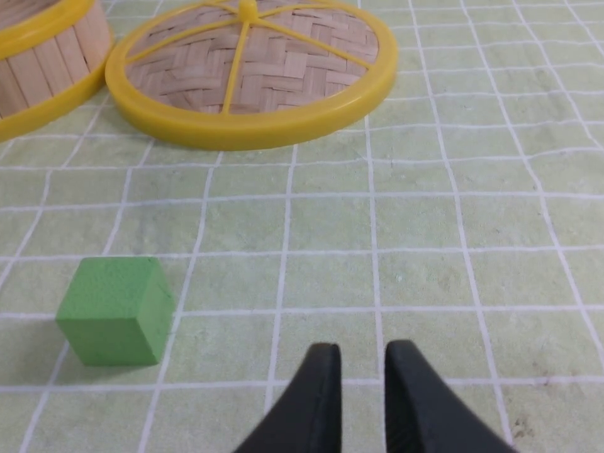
Find the true width of the cube near <112, 307>. [cm] No need to be exact.
5
